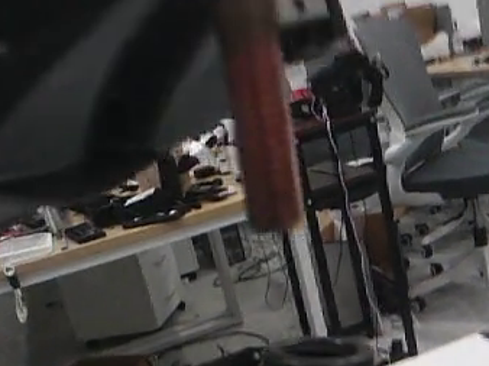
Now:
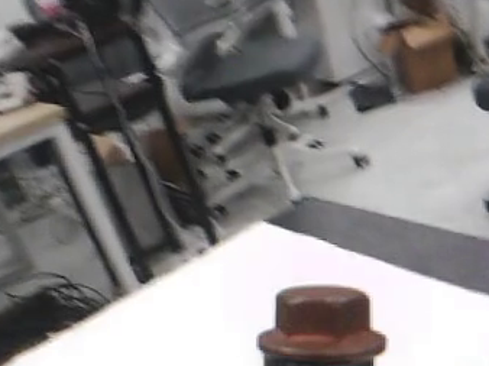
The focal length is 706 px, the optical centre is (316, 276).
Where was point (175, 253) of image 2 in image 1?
[371, 339]
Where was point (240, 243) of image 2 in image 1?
[453, 354]
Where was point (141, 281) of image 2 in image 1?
hidden
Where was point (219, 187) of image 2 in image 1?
[422, 278]
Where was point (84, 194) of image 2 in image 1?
[301, 268]
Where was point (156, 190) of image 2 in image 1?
[365, 273]
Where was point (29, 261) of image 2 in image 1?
[239, 317]
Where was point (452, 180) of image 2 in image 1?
out of view
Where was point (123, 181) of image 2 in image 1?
[334, 258]
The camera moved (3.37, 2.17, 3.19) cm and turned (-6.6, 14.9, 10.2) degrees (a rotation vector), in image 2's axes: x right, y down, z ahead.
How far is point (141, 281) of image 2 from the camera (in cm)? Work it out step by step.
Match in image 1: hidden, so can't triangulate
Depth by eye ≈ 216.7 cm
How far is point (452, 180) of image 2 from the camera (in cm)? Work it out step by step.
Match in image 1: out of view, so can't triangulate
Depth by eye ≈ 241.9 cm
